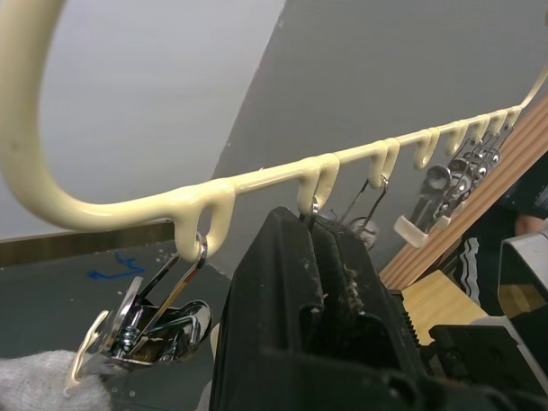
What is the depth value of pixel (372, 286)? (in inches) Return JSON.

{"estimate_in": 2.7}

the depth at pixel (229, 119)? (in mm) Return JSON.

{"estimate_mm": 1053}

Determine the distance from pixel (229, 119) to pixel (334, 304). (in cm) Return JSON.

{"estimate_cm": 103.4}

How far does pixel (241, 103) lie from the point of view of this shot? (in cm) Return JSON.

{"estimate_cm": 105.7}

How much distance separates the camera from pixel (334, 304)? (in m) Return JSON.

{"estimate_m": 0.068}

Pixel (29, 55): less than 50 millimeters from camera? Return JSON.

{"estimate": false}

